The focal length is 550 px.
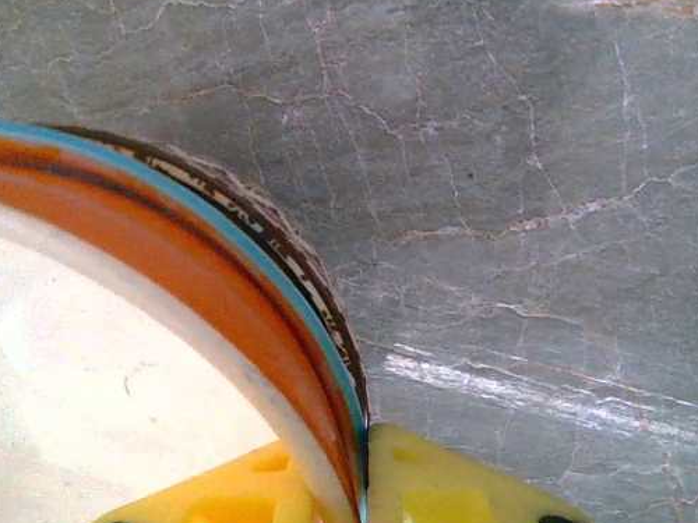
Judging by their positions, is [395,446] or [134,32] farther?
[134,32]

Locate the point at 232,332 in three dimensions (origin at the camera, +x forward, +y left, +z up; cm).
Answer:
(6.1, 1.3, -0.8)

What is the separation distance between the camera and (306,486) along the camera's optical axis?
0.070 m

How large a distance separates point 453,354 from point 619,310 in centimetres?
4.8

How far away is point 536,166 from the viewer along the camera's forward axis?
140mm

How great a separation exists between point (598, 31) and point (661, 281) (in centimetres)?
6.7

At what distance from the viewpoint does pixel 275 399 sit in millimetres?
63

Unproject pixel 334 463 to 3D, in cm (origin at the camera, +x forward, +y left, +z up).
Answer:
(7.0, 0.2, -2.6)

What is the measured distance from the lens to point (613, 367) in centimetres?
15.8

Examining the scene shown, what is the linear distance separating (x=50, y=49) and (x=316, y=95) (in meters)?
0.077

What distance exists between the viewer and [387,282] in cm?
16.0

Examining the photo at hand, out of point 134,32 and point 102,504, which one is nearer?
point 102,504

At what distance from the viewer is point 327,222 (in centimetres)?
15.6

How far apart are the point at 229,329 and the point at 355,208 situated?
0.096 metres

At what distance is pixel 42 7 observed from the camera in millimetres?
146

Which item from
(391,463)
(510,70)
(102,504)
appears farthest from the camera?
(510,70)

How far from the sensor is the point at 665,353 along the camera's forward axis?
0.504ft

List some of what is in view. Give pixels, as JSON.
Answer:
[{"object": "blue-rimmed bowl", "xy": [339, 361]}]
